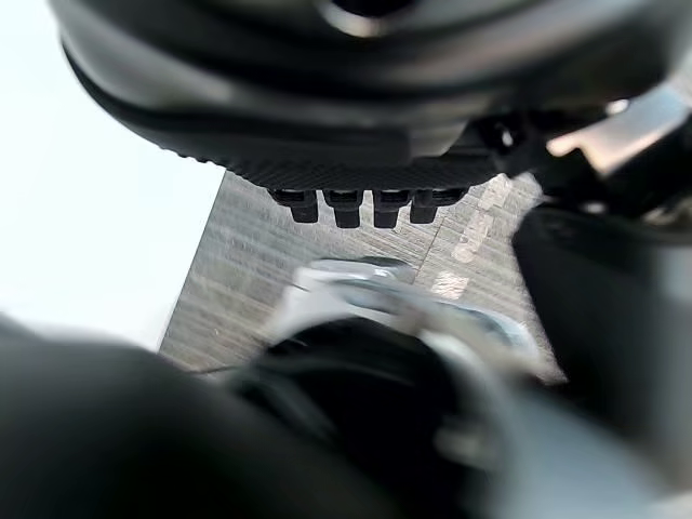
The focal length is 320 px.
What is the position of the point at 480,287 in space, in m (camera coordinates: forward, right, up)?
(0.616, 0.229, -0.022)

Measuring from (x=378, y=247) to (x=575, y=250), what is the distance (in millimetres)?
553

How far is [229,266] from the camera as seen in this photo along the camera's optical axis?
59.0 centimetres

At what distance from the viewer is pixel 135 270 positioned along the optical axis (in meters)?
0.488

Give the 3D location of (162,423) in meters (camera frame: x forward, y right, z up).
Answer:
(0.053, -0.033, -0.024)

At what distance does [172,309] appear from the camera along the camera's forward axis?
0.604 metres

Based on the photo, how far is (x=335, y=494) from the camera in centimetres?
5.3

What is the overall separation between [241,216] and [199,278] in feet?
0.454

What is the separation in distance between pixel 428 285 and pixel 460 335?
55.0 centimetres

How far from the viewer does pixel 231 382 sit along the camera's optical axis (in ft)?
0.241

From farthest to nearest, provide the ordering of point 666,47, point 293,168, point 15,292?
point 15,292
point 293,168
point 666,47

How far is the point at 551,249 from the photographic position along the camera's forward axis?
47 mm

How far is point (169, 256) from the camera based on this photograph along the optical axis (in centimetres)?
55.8

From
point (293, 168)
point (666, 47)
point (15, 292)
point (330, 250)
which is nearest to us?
point (666, 47)

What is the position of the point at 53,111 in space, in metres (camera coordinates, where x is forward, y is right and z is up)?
(0.293, -0.283, 0.151)

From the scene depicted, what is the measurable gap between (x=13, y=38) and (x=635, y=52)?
394mm

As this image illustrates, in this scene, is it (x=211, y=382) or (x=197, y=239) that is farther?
(x=197, y=239)

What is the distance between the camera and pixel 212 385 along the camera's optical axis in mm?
66

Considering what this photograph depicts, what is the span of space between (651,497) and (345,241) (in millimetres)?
560

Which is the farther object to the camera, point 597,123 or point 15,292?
point 15,292

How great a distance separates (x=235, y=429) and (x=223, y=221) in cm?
58.2

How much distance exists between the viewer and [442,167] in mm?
62

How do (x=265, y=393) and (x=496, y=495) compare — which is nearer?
(x=496, y=495)
